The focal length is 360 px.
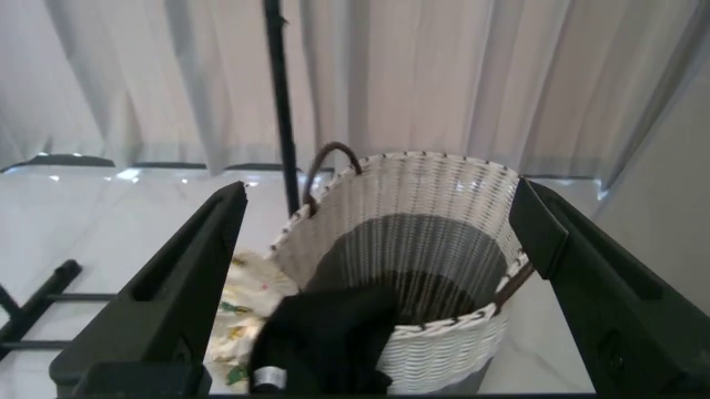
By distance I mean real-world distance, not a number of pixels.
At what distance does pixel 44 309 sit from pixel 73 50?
91.5cm

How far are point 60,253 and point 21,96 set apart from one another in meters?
0.76

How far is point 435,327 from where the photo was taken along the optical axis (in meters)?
0.39

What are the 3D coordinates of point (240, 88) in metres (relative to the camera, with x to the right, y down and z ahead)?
(-0.427, -0.432, 1.375)

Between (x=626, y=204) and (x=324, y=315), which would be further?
(x=626, y=204)

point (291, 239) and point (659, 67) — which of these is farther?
point (659, 67)

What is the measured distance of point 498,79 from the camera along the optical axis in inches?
49.63

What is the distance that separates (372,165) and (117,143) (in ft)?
4.24

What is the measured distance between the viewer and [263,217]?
1.28 m

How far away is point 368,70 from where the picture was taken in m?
1.27

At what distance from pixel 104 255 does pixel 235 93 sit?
0.72m

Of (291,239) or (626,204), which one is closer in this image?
(291,239)

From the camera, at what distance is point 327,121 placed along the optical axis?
4.505 ft

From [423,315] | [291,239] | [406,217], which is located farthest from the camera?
[423,315]

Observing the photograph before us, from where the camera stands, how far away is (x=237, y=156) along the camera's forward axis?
151.1 centimetres

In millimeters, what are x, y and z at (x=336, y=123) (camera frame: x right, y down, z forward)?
(-55, -283, 1322)

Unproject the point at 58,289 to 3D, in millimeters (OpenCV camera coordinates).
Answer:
(-805, 245, 977)

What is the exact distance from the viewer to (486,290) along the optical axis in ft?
2.40

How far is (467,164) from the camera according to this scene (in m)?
0.70

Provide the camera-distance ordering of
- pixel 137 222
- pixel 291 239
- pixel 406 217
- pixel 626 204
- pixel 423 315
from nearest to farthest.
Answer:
pixel 291 239 < pixel 406 217 < pixel 423 315 < pixel 626 204 < pixel 137 222

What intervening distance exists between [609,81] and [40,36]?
6.615 feet

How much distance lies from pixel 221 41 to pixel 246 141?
38.8 cm

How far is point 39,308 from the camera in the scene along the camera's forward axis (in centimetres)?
92.0
